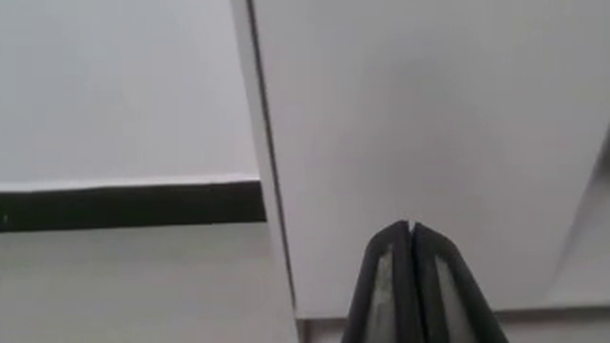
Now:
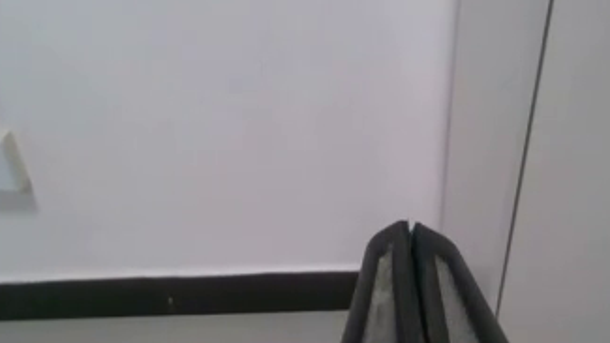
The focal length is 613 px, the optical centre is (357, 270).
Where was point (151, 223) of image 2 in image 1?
out of view
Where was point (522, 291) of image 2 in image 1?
[298, 228]
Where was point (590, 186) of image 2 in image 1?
[342, 109]
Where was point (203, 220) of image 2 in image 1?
[10, 130]
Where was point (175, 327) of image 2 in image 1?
[6, 246]
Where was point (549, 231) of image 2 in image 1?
[306, 162]
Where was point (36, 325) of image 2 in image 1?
out of view
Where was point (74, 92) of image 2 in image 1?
out of view
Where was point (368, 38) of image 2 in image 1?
out of view
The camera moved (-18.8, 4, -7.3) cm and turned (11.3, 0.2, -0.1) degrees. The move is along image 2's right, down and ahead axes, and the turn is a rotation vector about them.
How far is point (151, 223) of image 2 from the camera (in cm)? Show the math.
Same point in image 1: out of view, so can't triangulate
Depth by eye ~ 74.1 cm
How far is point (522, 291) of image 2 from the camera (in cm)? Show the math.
Same point in image 1: (298, 228)
Lens distortion: small
Corrected for the turn = (298, 228) rotated by (-11.3, -0.2, 0.1) degrees = (295, 349)
Parallax in x = 295 - 522 = -227 px
Pixels from centre = 295 - 357 = -62 px
Depth = (focal length * move right - pixels from centre * move ahead) / parallax = (613 * (-18.8) - (-62) * (-7.3)) / (-227) = (-11524.4 - 452.6) / (-227) = -11977 / (-227) = 52.8 cm
